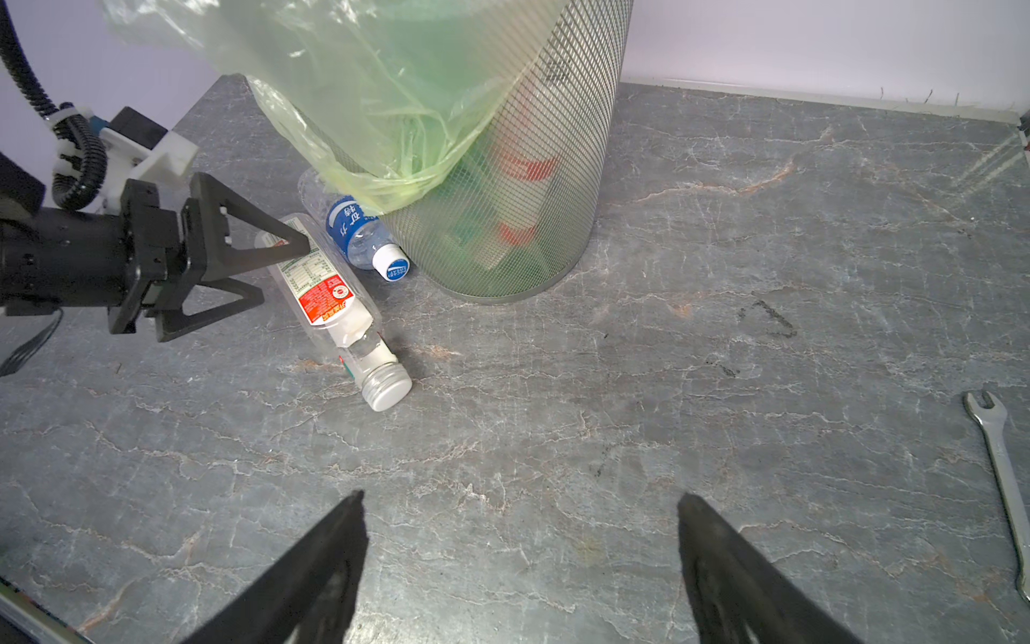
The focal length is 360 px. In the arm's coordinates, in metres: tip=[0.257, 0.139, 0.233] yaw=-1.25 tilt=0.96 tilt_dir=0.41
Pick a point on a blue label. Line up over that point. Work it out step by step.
Blue label: at (360, 234)
Going straight down, the gripper lands at: (558, 521)
Error right in the image ≈ -0.186 m
Error up in the image ≈ 0.234 m
Image right, in the arm's axes = (cos(yaw), sin(yaw)) = (cos(-1.25), sin(-1.25)) = (0.315, -0.949)
Image up, in the arm's axes = (-sin(yaw), cos(yaw)) = (0.949, 0.315)
Move = error right × image right + error up × image up = -0.186 × (0.315, -0.949) + 0.234 × (0.949, 0.315) = (0.163, 0.250) m
Goal = tip + move = (0.257, 0.139) + (0.163, 0.250) = (0.420, 0.389) m
Length of the move = √(0.163² + 0.250²) = 0.298 m
Lined up before the move (within 0.02 m)? 0.298 ≥ 0.02, so no
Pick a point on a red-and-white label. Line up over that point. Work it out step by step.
Red-and-white label: at (329, 301)
Going straight down, the gripper lands at: (558, 521)
Error right in the image ≈ -0.197 m
Error up in the image ≈ 0.161 m
Image right, in the arm's axes = (cos(yaw), sin(yaw)) = (cos(-1.25), sin(-1.25)) = (0.315, -0.949)
Image up, in the arm's axes = (-sin(yaw), cos(yaw)) = (0.949, 0.315)
Move = error right × image right + error up × image up = -0.197 × (0.315, -0.949) + 0.161 × (0.949, 0.315) = (0.091, 0.238) m
Goal = tip + move = (0.257, 0.139) + (0.091, 0.238) = (0.348, 0.377) m
Length of the move = √(0.091² + 0.238²) = 0.255 m
Lined up before the move (within 0.02 m)? 0.255 ≥ 0.02, so no
